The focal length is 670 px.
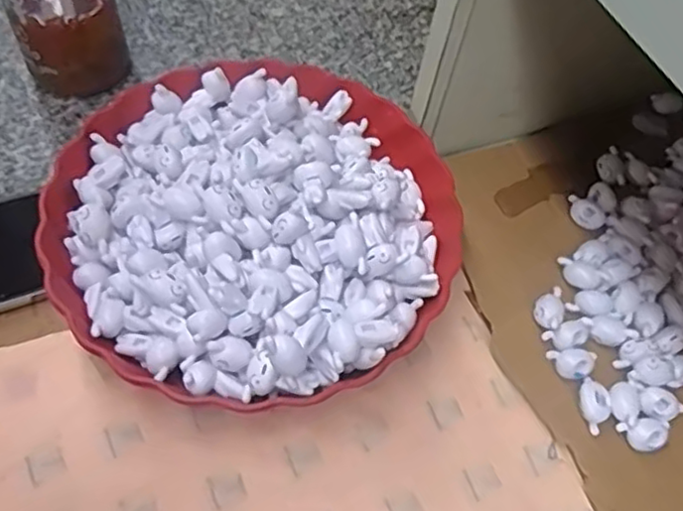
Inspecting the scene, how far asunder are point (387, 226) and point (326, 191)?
1.76 inches

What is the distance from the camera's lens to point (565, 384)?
0.39 meters

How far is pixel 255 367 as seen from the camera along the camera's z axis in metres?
0.35

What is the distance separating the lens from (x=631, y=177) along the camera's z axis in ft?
1.56

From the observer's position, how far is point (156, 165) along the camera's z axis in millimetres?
402

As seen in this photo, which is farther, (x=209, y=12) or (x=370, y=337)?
(x=209, y=12)

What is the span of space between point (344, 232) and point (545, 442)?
172 mm

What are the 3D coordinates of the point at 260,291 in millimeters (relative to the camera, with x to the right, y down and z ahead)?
(-41, 18, 344)

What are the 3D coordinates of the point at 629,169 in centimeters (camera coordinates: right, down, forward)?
(20.9, -6.3, 47.8)

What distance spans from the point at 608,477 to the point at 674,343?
3.83 inches

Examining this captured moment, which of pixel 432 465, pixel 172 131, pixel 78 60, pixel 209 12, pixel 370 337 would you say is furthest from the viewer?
pixel 209 12

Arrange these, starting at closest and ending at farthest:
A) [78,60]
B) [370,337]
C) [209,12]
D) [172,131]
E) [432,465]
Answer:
1. [370,337]
2. [432,465]
3. [172,131]
4. [78,60]
5. [209,12]

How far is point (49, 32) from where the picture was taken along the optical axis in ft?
1.47

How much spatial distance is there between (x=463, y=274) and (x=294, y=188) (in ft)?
0.42

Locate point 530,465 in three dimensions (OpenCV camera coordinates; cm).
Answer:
(11.0, 12.2, 38.1)

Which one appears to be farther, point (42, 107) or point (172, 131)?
point (42, 107)

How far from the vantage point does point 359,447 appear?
383 mm

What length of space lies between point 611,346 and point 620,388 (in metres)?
0.03

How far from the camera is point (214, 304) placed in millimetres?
343

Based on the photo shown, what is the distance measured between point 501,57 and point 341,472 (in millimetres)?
268

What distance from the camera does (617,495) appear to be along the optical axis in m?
0.36

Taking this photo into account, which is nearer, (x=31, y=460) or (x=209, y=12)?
(x=31, y=460)

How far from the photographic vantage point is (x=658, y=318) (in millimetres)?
413
